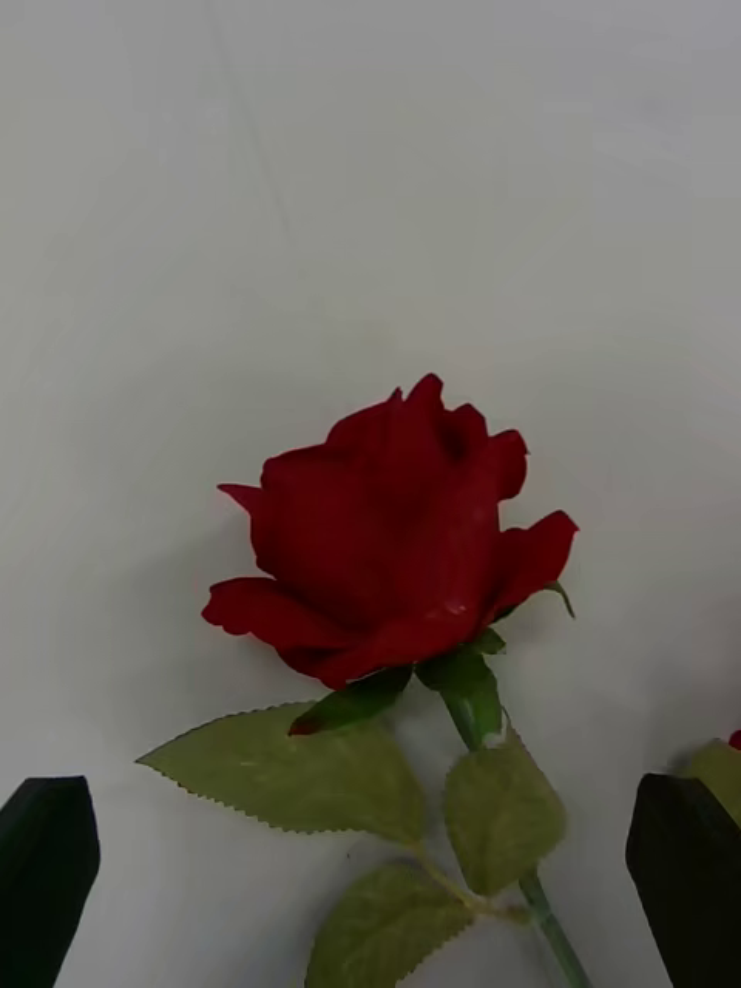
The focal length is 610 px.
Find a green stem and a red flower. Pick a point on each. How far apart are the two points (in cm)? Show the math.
Green stem: at (531, 886), depth ~ 17.9 cm
Red flower: at (397, 530), depth ~ 13.2 cm
Offset in the image plane ~ 11.8 cm
Depth offset = 17.9 - 13.2 = 4.7 cm
Distance = sqrt(offset in the image plane**2 + depth offset**2) = sqrt(11.8**2 + 4.7**2) = 12.7 cm
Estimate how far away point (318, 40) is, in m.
0.225
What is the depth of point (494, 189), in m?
0.232
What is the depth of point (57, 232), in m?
0.186
